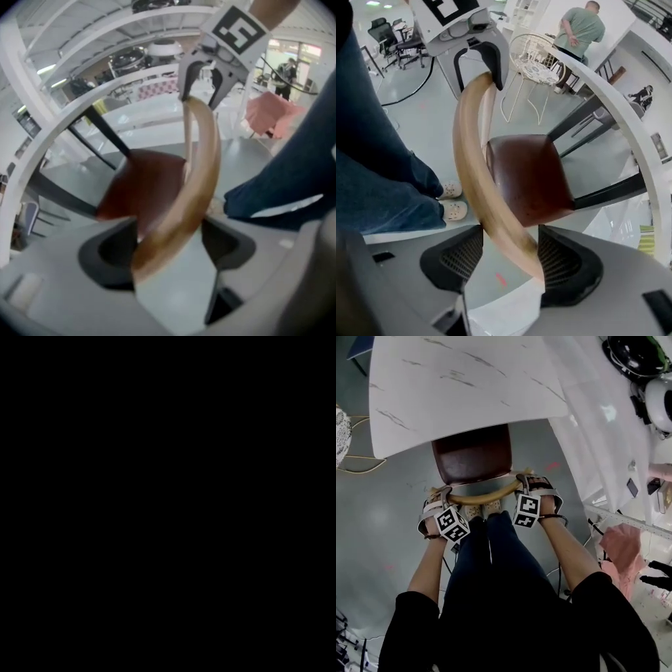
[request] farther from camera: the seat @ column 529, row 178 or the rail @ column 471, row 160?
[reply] the seat
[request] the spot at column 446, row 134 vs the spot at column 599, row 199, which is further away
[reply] the spot at column 446, row 134
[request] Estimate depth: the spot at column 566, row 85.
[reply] approximately 67 in
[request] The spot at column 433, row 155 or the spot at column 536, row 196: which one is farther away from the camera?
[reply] the spot at column 433, row 155
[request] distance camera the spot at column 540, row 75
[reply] approximately 29 in
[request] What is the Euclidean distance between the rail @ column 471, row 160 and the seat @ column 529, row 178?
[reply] approximately 13 in
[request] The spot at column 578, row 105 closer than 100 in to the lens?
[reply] yes
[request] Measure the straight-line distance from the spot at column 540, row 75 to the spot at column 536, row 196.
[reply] approximately 39 in
